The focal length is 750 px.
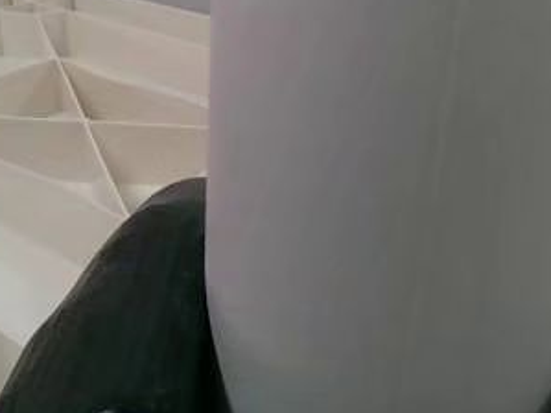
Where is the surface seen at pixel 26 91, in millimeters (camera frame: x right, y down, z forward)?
(-152, -71, 451)

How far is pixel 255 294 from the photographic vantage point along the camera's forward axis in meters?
0.060

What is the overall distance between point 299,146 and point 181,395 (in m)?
0.021

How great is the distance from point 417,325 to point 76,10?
24.37 inches

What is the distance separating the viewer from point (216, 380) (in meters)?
0.065

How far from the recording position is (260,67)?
0.055m

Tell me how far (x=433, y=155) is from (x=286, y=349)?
0.064 feet

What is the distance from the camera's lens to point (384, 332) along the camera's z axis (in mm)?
57

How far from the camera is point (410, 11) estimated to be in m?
0.052

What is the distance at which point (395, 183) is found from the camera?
0.054m

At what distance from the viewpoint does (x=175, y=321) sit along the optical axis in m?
0.061

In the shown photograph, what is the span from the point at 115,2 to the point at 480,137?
22.62 inches

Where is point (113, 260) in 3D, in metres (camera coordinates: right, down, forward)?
(-0.014, 0.005, 0.067)

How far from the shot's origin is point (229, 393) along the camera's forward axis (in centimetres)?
6.5

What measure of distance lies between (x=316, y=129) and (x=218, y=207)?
12 mm

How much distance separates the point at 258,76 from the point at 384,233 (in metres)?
0.015

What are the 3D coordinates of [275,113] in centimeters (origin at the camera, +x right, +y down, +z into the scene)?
(0.0, -0.7, 5.5)

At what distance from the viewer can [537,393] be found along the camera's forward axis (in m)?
0.063
